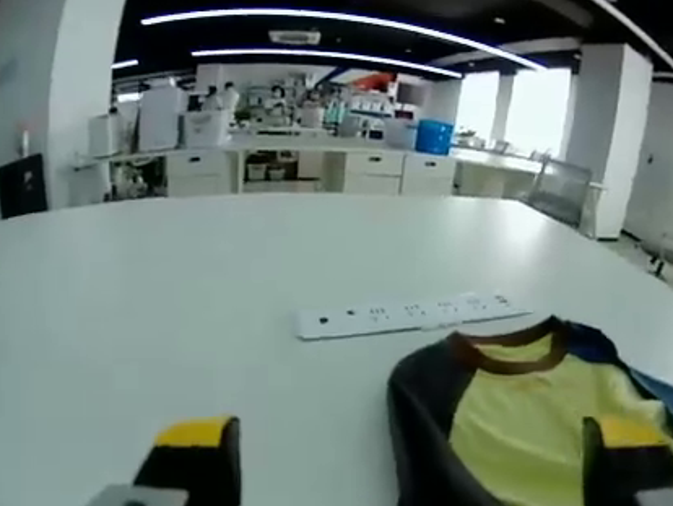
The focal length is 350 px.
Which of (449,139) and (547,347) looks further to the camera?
(449,139)

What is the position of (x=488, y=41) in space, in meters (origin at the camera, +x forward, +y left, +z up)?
(4.752, -2.412, 3.793)

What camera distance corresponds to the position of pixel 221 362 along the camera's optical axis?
292 millimetres

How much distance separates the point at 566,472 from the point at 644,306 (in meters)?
0.427

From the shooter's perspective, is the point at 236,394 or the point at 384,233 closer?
the point at 236,394

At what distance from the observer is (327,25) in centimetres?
514.3

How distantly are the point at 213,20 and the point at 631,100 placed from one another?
6330mm

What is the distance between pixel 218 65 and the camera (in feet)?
19.952

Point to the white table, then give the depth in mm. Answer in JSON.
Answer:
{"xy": [122, 319], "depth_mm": 335}

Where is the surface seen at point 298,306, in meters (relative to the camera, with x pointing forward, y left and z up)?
(0.383, 0.044, -0.059)

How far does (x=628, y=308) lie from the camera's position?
390 millimetres

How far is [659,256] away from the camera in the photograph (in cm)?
196.4

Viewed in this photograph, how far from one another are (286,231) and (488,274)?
0.348m

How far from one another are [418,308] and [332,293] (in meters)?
0.105

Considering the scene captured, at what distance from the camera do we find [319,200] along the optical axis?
0.816 meters

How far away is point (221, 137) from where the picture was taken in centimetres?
209.1

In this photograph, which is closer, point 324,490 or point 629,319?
point 324,490

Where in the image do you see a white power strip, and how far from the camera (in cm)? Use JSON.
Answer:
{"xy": [412, 314], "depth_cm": 37.4}

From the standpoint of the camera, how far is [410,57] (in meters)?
6.303
